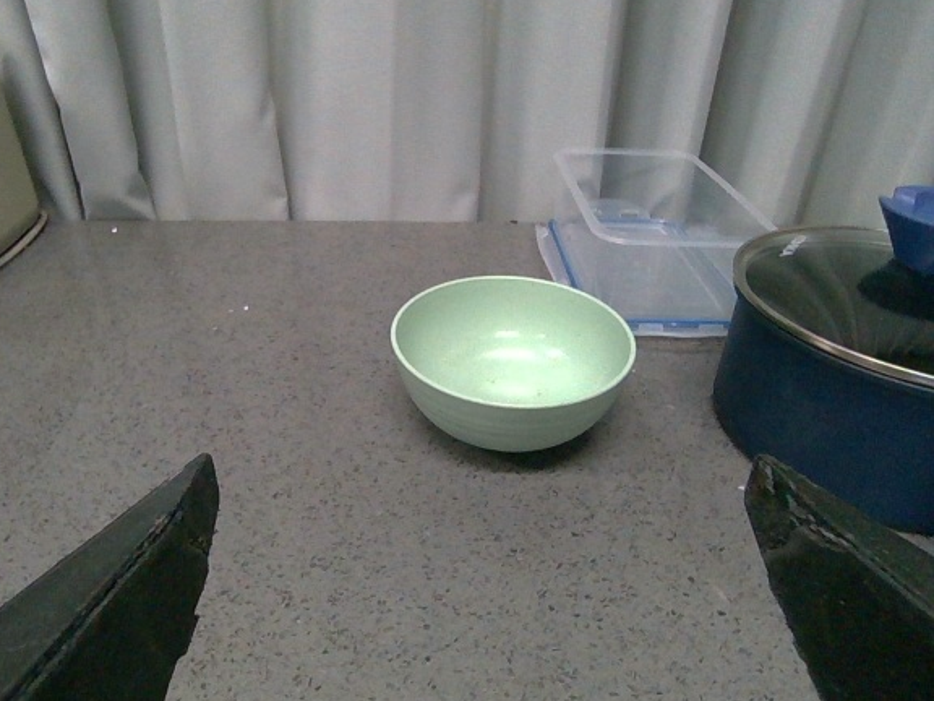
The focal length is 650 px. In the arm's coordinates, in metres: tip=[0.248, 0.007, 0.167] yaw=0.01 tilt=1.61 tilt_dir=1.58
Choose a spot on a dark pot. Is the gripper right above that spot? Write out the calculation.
Dark pot: pixel (829, 369)
Spot straight below the gripper: below the picture
Offset right in the picture ≈ 0.184 m
Offset up in the picture ≈ 0.178 m
Picture right, in the arm's axes = (cos(yaw), sin(yaw)) = (cos(0.01), sin(0.01)) = (1.000, 0.010)
Picture up, in the arm's axes = (-sin(yaw), cos(yaw)) = (-0.010, 1.000)
Move = offset right × picture right + offset up × picture up = 0.184 × (1.000, 0.010) + 0.178 × (-0.010, 1.000) = (0.182, 0.180) m
Target = tip + move = (0.248, 0.007) + (0.182, 0.180) = (0.430, 0.187) m
Distance to move = √(0.182² + 0.180²) = 0.256 m
Lined up (within 0.02 m)? 0.256 ≥ 0.02, so no
